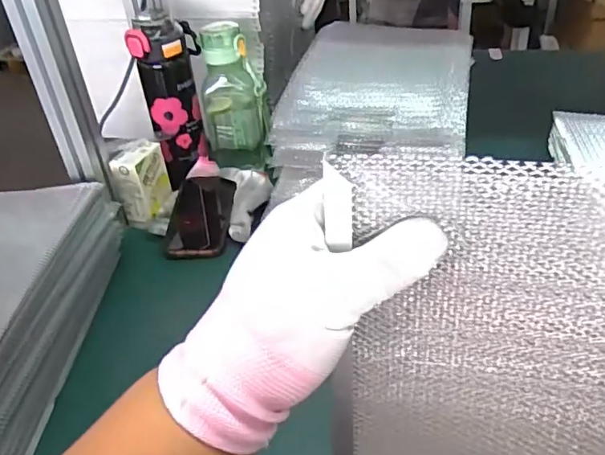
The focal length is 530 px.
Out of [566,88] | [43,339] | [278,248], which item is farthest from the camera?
[566,88]

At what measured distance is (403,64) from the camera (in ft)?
2.223

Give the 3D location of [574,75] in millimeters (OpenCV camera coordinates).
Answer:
(567, -318, 1117)

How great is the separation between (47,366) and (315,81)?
42.7 cm

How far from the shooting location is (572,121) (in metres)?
0.807

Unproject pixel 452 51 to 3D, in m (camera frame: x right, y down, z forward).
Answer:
(0.200, -0.234, 0.710)

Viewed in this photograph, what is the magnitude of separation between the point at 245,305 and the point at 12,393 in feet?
1.182

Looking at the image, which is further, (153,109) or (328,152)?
(153,109)

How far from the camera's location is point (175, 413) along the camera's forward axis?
21.6 centimetres

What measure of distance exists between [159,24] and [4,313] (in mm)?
421

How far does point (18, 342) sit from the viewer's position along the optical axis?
0.487 m

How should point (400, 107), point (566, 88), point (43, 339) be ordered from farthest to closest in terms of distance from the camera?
1. point (566, 88)
2. point (400, 107)
3. point (43, 339)

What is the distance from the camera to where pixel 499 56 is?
3.785 ft

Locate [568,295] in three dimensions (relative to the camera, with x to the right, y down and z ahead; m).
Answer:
(0.128, 0.033, 0.257)

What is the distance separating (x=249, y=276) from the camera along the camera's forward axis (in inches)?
9.25

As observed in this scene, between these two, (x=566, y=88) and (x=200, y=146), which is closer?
(x=200, y=146)

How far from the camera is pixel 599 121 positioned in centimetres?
80.5

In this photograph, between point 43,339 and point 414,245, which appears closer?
point 414,245

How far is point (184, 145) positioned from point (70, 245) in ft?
0.845

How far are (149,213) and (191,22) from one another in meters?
0.304

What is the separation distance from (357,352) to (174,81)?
0.581m

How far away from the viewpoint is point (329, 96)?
2.015 feet

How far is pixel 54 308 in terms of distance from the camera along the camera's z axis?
0.546m
